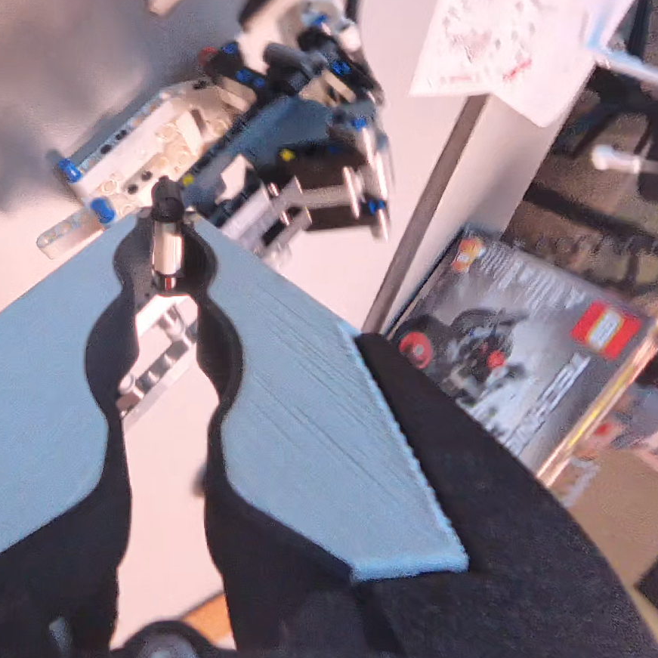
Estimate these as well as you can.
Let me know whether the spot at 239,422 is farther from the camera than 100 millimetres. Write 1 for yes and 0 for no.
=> 0
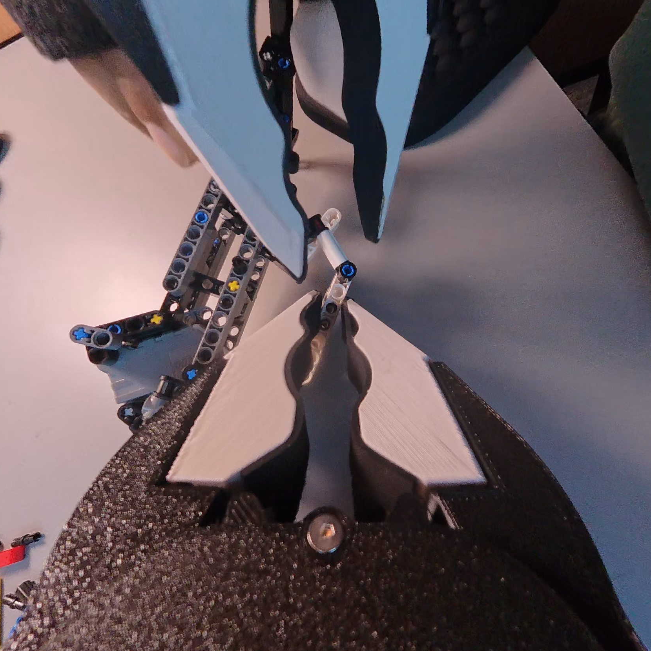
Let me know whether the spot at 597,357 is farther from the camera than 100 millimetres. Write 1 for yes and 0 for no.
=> 1
